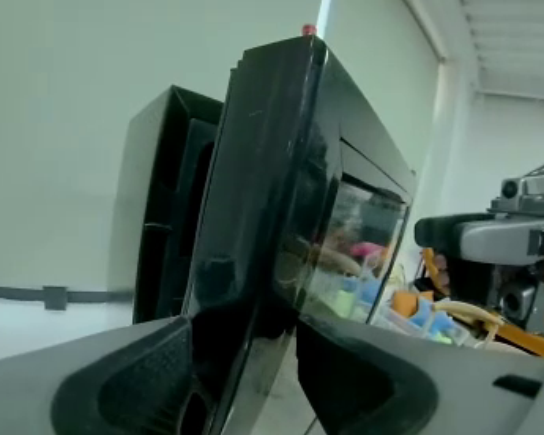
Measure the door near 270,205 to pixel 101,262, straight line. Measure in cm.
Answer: 84.2 centimeters
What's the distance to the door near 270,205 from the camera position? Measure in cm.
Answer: 7.6 centimeters
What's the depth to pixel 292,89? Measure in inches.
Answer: 2.8 inches
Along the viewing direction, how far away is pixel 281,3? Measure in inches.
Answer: 29.8 inches
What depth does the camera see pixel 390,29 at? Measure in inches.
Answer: 48.9 inches
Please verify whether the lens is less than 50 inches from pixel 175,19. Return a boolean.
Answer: true
